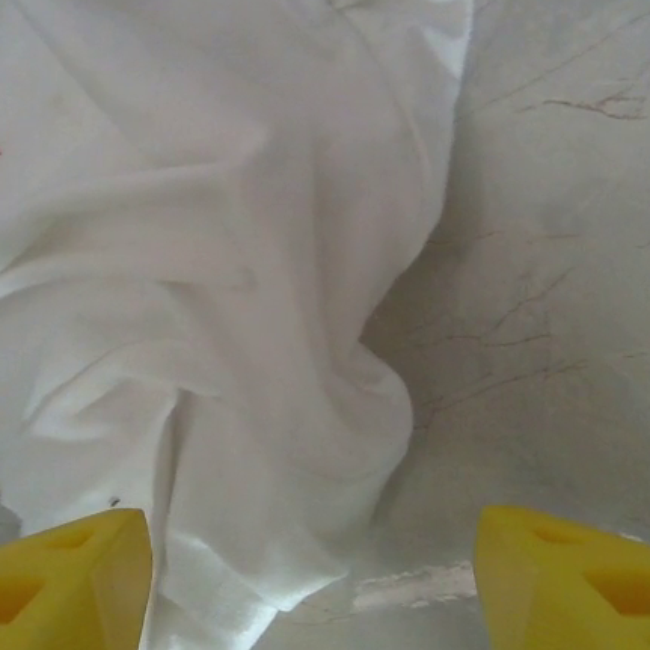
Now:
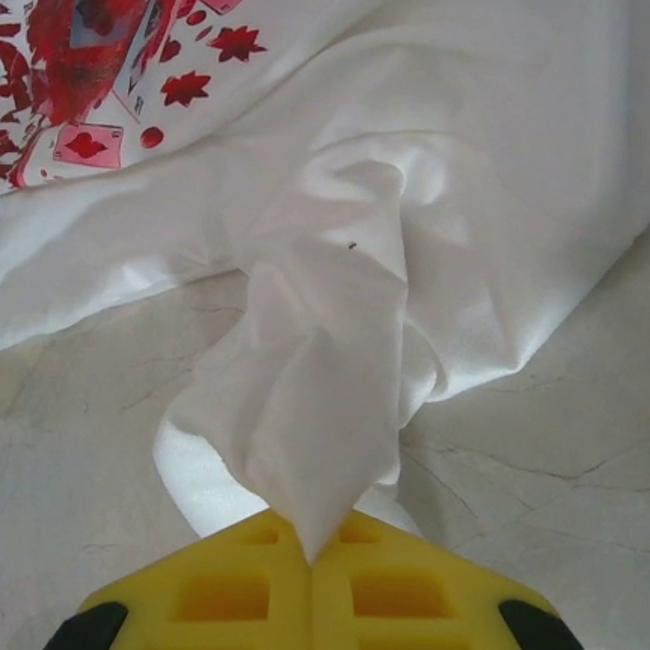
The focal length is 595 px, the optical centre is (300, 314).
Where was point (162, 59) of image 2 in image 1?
out of view
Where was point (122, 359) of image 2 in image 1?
out of view
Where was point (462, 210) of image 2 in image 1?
[216, 454]
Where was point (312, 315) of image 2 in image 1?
hidden
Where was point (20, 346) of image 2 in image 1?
out of view
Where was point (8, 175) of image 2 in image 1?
out of view
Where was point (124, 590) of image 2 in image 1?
on the gripper
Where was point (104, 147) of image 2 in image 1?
out of view
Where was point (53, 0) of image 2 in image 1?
out of view
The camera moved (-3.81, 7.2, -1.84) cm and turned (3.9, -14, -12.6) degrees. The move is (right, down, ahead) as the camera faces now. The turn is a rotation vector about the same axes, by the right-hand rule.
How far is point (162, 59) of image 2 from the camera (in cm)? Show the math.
Match in image 1: out of view, so can't triangulate
Depth by eye: about 25.7 cm
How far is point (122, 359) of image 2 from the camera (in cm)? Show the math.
Match in image 1: out of view, so can't triangulate
Depth by eye: about 28.1 cm
